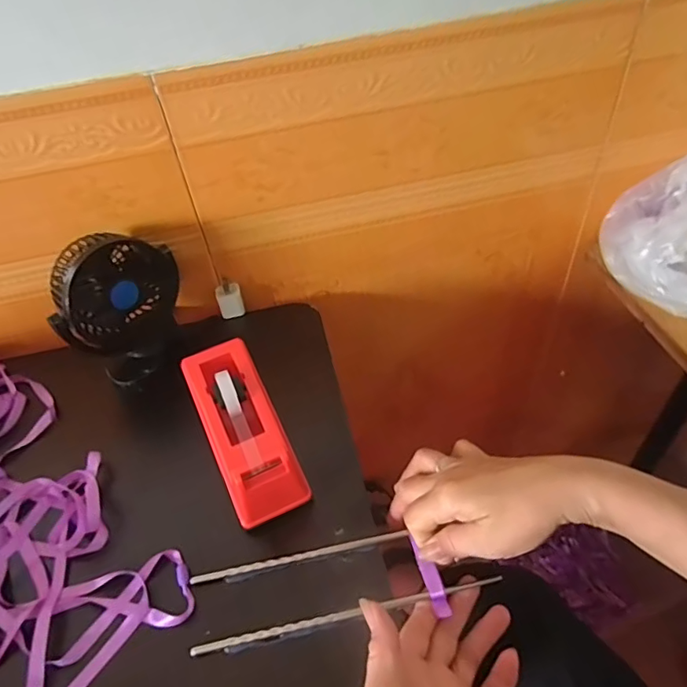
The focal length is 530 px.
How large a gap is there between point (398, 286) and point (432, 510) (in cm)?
36.9

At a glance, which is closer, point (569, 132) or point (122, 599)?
point (122, 599)

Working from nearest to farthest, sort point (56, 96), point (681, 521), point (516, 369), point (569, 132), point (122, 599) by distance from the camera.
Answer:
point (681, 521) < point (122, 599) < point (56, 96) < point (569, 132) < point (516, 369)

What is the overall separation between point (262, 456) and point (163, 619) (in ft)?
0.448

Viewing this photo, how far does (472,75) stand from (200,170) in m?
0.274

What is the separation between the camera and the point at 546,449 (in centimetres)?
104.3

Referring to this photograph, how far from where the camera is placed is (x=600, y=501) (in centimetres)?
32.0

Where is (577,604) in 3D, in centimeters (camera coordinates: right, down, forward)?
(45.2, 50.5, 101.1)

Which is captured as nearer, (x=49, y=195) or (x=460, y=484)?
(x=460, y=484)

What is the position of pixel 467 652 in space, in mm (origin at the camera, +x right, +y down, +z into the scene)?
(85, 212, 359)

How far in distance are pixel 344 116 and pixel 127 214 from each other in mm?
233

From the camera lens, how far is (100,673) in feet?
1.190

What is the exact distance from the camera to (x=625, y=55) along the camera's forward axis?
0.526 m

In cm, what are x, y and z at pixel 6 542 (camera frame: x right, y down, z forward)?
(-27.7, 16.4, 42.8)

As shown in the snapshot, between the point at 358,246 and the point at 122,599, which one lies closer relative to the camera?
the point at 122,599

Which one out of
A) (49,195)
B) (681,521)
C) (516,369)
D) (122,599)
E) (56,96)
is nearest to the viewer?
(681,521)

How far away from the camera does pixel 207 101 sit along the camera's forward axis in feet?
1.524

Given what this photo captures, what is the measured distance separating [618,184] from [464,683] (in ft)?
2.040

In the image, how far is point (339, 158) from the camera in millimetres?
526

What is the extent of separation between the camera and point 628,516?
0.318 meters

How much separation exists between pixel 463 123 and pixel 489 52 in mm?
66

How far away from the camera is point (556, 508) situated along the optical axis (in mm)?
327

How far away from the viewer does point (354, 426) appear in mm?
832
